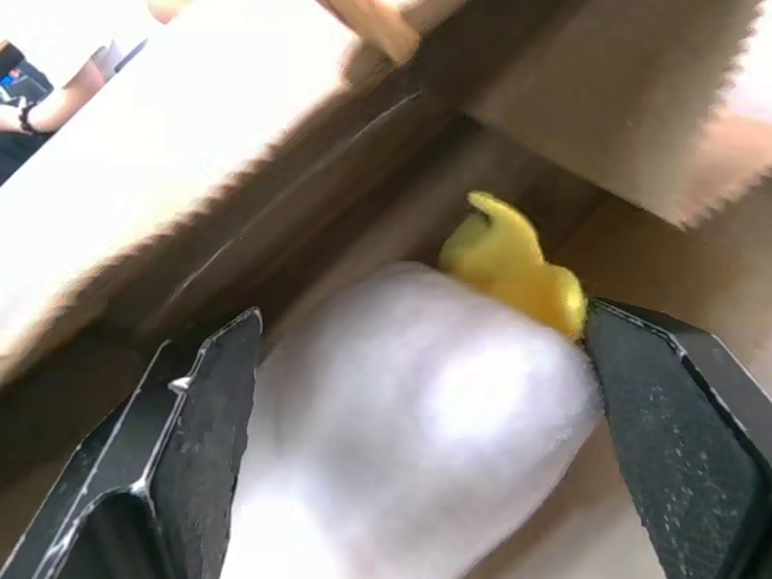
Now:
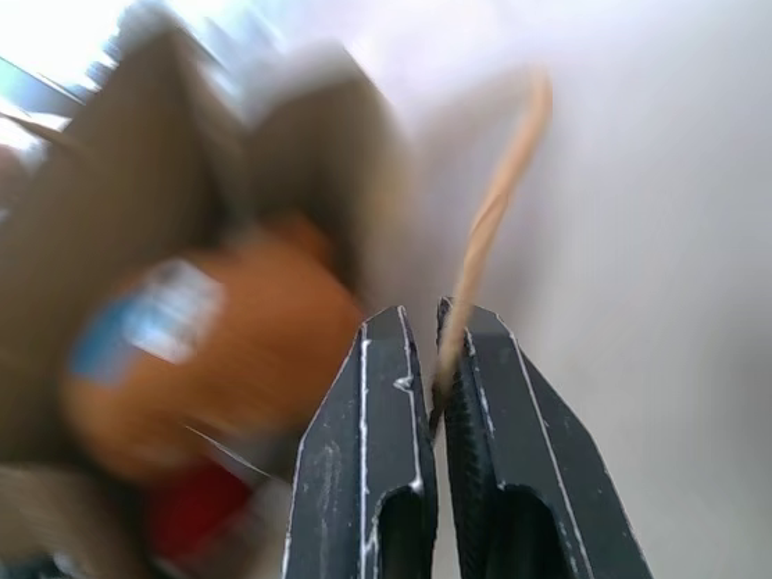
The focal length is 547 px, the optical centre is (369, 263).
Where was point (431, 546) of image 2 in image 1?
on the gripper
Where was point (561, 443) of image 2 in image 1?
on the gripper
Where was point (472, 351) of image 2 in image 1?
on the gripper
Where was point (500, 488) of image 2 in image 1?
on the gripper
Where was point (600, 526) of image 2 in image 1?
on the gripper
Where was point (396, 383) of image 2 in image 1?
on the gripper
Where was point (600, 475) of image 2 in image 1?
on the gripper
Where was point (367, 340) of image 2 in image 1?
on the gripper
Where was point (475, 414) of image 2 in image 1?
on the gripper
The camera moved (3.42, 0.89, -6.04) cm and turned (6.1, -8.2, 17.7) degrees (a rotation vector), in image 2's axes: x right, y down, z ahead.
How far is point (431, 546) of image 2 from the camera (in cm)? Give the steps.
In image 1: it moves with the camera, so can't triangulate
Depth ≈ 6.1 cm
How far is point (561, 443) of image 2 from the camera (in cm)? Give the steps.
In image 1: it moves with the camera, so can't triangulate
Depth ≈ 6.3 cm
